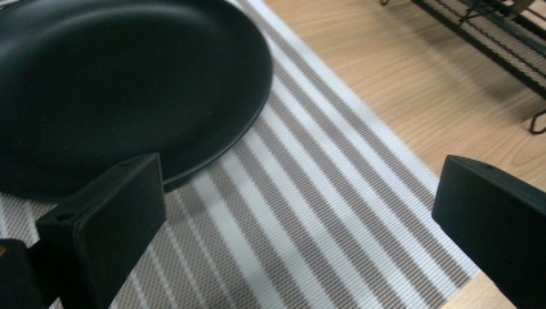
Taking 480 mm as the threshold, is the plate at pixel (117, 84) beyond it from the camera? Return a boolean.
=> False
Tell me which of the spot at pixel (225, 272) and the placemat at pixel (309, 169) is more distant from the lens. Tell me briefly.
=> The placemat at pixel (309, 169) is farther.
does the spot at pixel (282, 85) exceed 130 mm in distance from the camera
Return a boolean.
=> True
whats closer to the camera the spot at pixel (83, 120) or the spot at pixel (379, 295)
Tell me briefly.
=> The nearer one is the spot at pixel (379, 295).
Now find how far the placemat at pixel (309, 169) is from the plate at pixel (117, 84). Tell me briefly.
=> My estimate is 155 mm.
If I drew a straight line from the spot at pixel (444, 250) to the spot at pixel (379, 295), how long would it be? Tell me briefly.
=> I get 54 mm.
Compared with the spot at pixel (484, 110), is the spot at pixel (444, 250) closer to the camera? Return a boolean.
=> True
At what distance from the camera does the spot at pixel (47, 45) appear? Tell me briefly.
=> It's roughly 213 mm from the lens.
